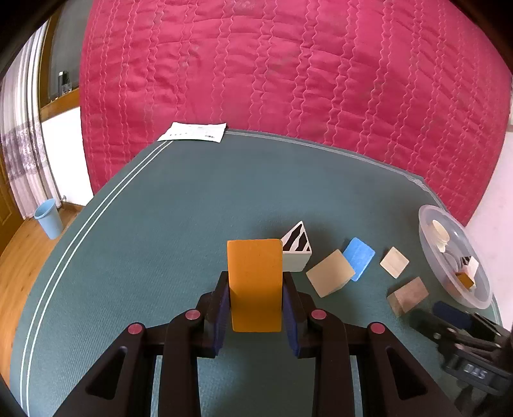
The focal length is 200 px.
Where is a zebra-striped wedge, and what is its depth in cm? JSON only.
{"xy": [297, 247], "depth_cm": 16.3}
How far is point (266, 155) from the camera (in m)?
0.361
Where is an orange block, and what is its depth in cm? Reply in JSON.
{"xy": [255, 284], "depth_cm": 10.1}
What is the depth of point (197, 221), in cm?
21.1
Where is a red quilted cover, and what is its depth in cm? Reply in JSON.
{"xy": [289, 74], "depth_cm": 36.4}
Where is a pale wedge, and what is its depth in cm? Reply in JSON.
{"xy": [394, 261], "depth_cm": 18.8}
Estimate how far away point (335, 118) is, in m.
0.424
